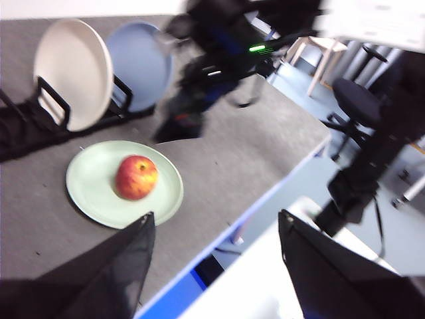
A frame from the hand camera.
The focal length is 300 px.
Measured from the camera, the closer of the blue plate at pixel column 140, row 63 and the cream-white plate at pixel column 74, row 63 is the cream-white plate.
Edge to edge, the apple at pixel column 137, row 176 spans 69 mm.
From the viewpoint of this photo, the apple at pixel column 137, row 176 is 517 mm away.
